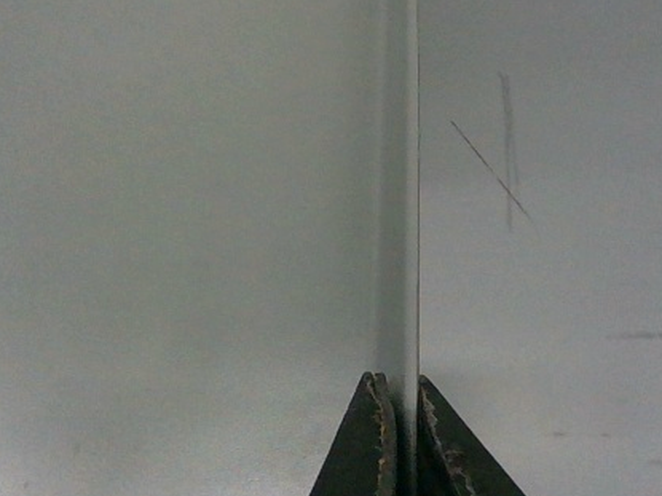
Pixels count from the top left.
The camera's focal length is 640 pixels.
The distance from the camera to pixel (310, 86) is 144 millimeters.
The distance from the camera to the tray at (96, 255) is 135 millimeters.
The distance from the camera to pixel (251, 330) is 119 millimeters.
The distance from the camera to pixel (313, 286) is 121 millimeters.
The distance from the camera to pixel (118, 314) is 127 millimeters.
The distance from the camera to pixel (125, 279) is 130 millimeters.
